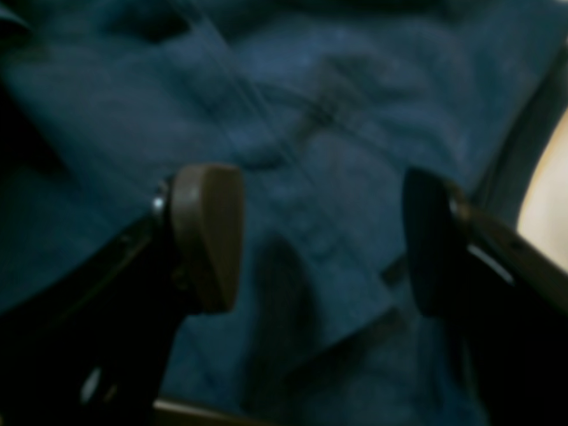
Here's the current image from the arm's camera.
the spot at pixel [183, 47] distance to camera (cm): 13.9
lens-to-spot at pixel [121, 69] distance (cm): 14.0
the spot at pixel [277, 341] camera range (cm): 13.0
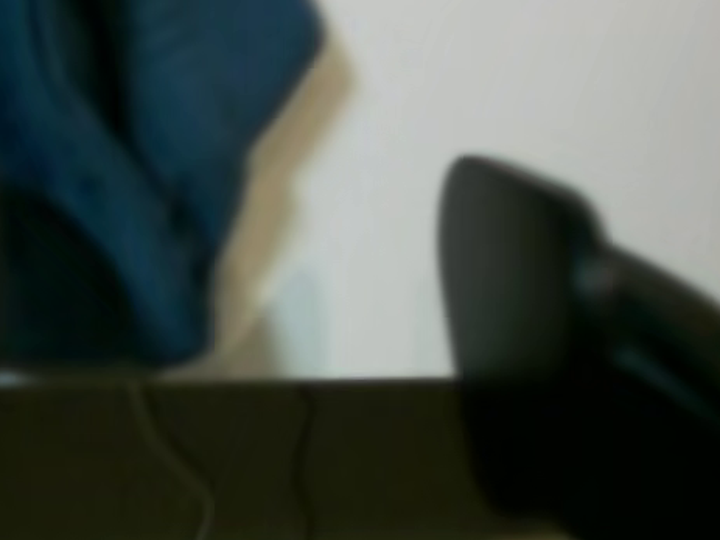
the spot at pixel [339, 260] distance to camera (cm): 14.2
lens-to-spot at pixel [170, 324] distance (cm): 13.0
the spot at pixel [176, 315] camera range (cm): 13.0
